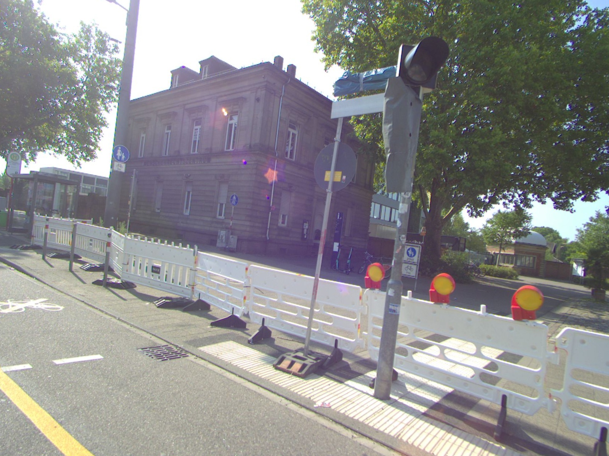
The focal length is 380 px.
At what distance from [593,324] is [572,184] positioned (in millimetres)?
12908

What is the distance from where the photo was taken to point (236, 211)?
20732 millimetres

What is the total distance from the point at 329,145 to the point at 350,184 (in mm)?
572

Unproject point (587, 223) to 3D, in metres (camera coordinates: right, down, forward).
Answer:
(30.41, -0.45, 41.69)

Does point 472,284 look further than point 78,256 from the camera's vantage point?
Yes

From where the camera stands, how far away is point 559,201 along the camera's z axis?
26.3 m

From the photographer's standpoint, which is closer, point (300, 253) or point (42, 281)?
point (42, 281)

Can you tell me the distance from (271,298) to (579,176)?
18870 millimetres

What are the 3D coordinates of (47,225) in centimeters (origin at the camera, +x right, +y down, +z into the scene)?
(-702, -7, 1001)

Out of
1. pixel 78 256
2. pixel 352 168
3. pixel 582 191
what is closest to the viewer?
pixel 352 168

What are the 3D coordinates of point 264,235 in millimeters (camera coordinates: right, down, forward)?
(-2245, 394, 20930)

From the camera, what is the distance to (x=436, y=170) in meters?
15.8

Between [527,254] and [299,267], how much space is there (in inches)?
1378

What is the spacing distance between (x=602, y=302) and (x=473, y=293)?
37.2ft

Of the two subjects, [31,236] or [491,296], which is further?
[491,296]

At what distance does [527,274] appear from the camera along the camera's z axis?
41.8 metres

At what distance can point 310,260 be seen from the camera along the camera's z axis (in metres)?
20.9

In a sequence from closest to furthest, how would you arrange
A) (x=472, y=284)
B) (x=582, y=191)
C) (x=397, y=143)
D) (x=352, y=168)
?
1. (x=397, y=143)
2. (x=352, y=168)
3. (x=472, y=284)
4. (x=582, y=191)

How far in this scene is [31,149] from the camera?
3458 cm

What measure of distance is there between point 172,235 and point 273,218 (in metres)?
7.57

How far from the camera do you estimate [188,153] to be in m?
24.4

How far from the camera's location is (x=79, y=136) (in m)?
31.8

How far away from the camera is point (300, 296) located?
5125 millimetres
